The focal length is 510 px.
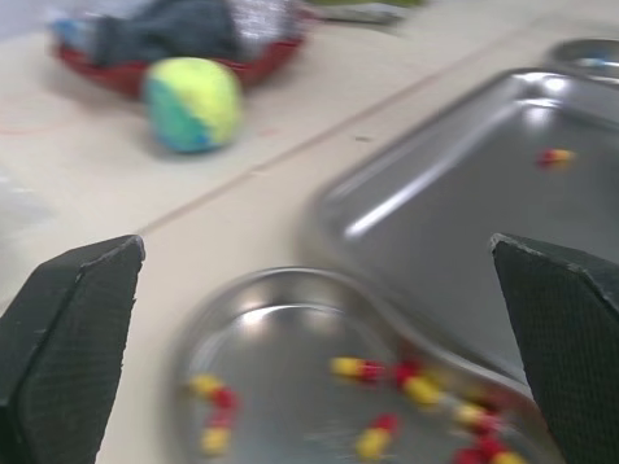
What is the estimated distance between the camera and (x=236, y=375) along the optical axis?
0.233 m

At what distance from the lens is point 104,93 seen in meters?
0.450

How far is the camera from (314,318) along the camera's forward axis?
25.6cm

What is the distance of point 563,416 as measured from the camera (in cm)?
8.2

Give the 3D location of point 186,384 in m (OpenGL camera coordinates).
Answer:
(-0.052, -0.064, -0.215)

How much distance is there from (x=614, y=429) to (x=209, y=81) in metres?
0.319

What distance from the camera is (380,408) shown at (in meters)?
0.222

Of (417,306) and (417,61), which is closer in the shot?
(417,306)

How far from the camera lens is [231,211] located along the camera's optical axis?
1.050ft

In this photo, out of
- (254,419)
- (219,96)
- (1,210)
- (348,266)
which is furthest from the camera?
(219,96)

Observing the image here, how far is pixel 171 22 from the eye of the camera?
1.310ft

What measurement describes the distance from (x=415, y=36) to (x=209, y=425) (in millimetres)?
484

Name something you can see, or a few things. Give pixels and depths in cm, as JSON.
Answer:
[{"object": "green-yellow ball", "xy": [191, 103], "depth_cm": 33.7}]

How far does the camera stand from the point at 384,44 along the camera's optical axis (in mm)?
544

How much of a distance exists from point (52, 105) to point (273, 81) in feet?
0.658

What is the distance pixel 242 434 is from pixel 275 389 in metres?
0.025

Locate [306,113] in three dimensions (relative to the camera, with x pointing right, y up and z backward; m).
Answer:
(-0.002, 0.099, -0.423)

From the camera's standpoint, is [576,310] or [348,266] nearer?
[576,310]
